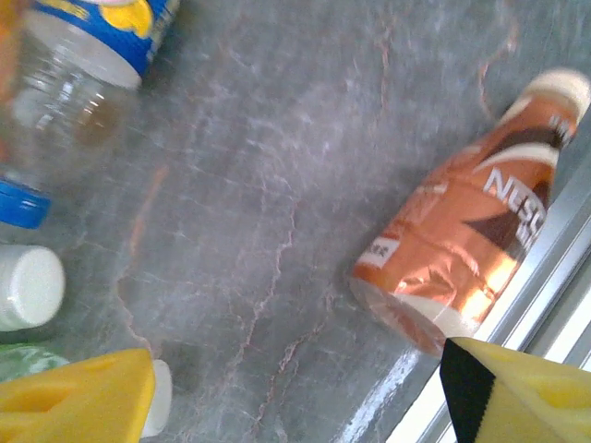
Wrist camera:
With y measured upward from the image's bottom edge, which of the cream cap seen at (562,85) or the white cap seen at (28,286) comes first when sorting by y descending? the cream cap
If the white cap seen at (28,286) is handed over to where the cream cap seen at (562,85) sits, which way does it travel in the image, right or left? right
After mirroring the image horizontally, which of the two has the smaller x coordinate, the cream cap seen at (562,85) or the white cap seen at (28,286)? the cream cap
